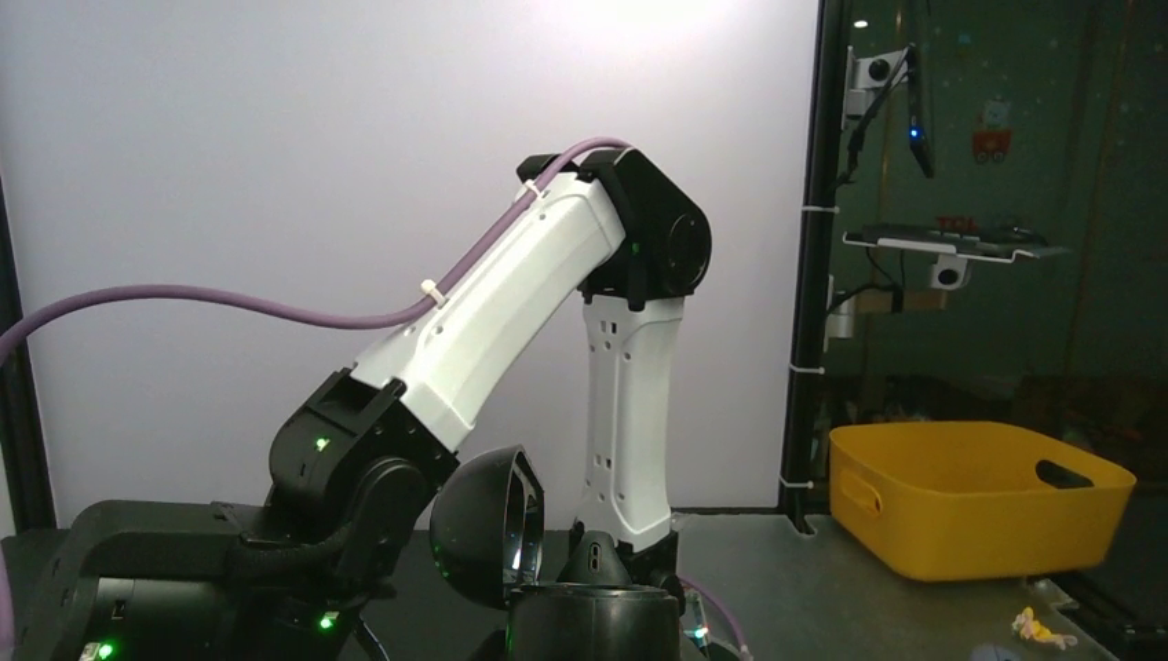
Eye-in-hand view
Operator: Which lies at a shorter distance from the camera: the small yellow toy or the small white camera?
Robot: The small yellow toy
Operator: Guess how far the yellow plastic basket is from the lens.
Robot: 25.0 in
